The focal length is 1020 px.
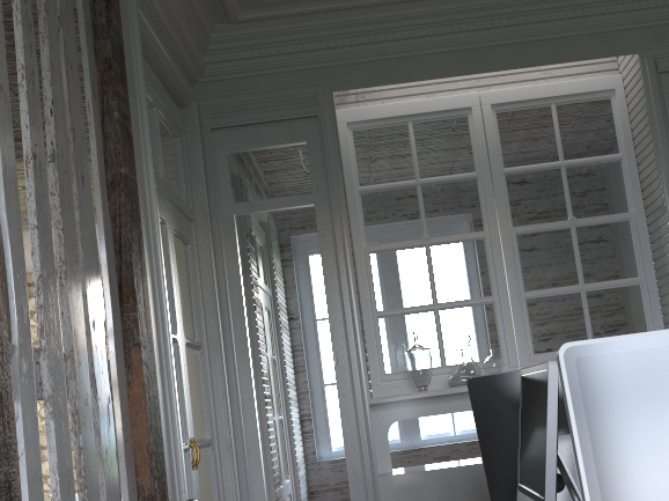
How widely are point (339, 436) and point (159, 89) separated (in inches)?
192

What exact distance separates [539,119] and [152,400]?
9.19 feet

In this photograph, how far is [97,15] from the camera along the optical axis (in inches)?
129

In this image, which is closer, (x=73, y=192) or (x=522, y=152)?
(x=73, y=192)

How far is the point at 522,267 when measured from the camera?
505 centimetres

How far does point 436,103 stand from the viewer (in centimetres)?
518

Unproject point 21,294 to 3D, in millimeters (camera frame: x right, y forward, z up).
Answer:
(-673, 2245, -95)

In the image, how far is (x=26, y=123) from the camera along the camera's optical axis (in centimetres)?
246

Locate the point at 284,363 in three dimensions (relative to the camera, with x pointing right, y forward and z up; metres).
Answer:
(-0.38, 7.74, -0.86)

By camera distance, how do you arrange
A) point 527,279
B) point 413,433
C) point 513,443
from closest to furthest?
point 513,443 → point 527,279 → point 413,433

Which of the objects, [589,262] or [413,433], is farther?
[413,433]

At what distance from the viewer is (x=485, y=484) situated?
456 centimetres

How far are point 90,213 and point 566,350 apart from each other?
1811 mm

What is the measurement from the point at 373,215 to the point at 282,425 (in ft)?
9.22

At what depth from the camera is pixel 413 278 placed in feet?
16.6

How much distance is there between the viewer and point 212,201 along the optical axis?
479 centimetres

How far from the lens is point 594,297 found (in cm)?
502

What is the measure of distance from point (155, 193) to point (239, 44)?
152cm

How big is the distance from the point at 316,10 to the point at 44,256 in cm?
258

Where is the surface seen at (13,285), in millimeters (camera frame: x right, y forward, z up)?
(-678, 2206, -74)

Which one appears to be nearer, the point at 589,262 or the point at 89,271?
the point at 89,271

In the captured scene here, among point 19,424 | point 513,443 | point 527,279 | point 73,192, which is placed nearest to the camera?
point 19,424

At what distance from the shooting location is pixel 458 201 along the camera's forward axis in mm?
5120
